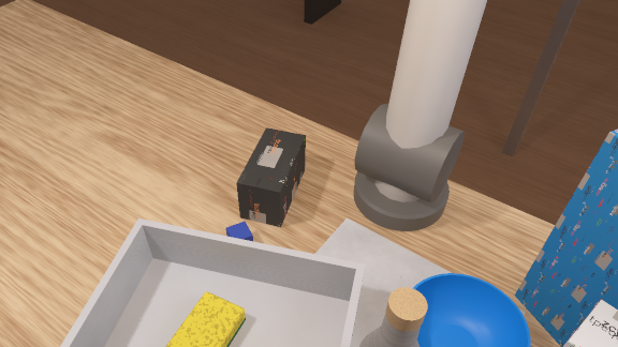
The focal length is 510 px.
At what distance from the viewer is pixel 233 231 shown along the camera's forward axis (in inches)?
27.70

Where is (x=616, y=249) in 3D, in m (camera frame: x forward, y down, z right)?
(0.516, 0.075, 0.302)

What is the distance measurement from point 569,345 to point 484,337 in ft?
0.553

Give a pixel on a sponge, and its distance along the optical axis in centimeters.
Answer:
[206, 333], 58.8 centimeters

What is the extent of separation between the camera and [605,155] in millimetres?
499

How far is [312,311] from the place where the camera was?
64.5 centimetres

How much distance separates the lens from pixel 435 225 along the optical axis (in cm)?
76.2

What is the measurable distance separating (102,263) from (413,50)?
0.499m

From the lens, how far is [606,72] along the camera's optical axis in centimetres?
235.7

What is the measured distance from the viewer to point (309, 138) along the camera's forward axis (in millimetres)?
901

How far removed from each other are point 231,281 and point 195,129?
344mm

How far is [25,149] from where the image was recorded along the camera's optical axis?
2.828 feet

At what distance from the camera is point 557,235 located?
0.580 meters

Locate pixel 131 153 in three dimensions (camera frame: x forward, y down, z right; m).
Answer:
(0.861, -0.034, -0.307)
